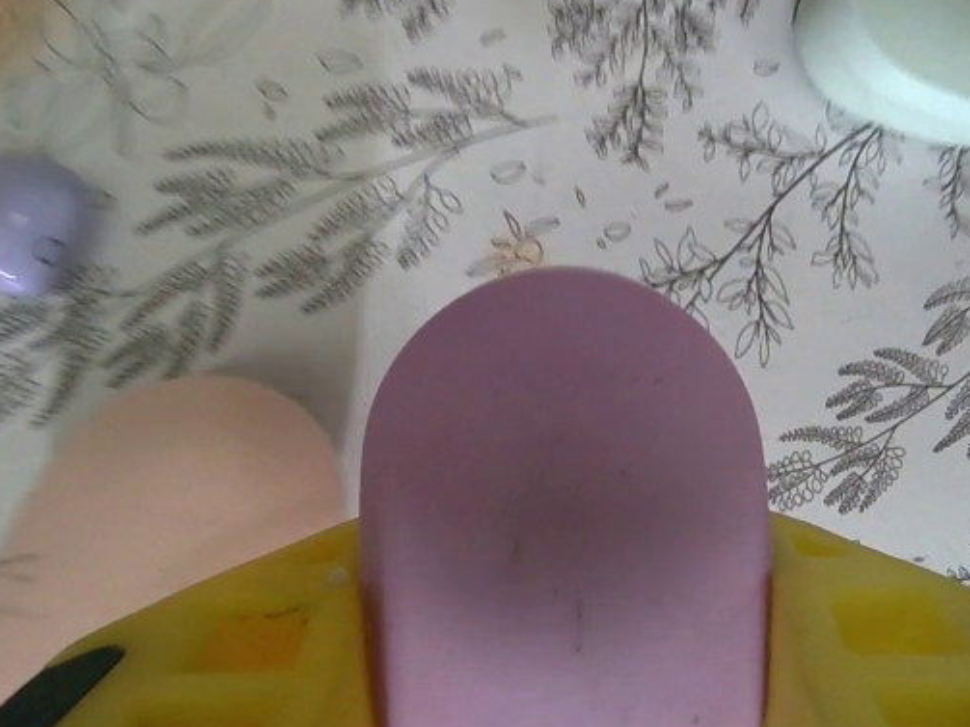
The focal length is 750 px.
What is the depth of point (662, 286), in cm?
14.6
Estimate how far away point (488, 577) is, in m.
0.07
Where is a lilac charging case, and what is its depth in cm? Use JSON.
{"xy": [26, 228], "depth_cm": 11.0}
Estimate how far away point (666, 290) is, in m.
0.15
